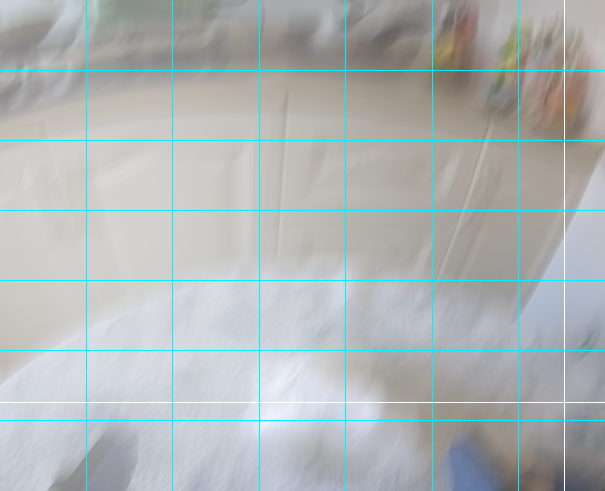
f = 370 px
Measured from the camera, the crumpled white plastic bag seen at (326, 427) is 14 cm away.
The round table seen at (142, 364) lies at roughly 21 cm from the camera.
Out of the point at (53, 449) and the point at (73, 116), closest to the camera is the point at (53, 449).
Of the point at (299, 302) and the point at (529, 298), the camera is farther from the point at (529, 298).
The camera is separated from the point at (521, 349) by 25 cm.
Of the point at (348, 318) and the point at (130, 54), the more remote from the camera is the point at (130, 54).
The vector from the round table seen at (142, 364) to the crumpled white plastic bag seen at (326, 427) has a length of 13 cm.
